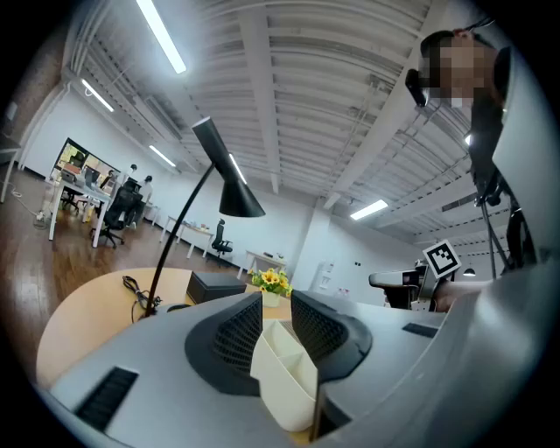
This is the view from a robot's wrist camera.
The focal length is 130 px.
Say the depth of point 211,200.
It's roughly 13.4 ft from the lens.
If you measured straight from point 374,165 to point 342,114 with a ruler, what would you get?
That's roughly 3.9 ft.
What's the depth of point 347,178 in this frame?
Around 8.2 ft.
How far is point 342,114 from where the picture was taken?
I'd estimate 4.9 ft.
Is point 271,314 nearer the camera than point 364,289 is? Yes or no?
Yes.
